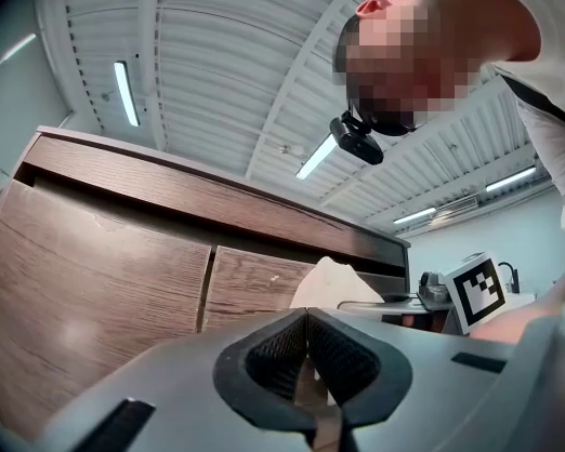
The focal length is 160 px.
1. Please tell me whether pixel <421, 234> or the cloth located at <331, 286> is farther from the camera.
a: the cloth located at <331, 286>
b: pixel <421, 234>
b
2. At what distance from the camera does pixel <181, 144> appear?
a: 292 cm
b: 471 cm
a
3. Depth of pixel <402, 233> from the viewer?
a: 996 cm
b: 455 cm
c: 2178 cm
b
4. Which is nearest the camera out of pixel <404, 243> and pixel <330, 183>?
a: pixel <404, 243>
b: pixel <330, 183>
a
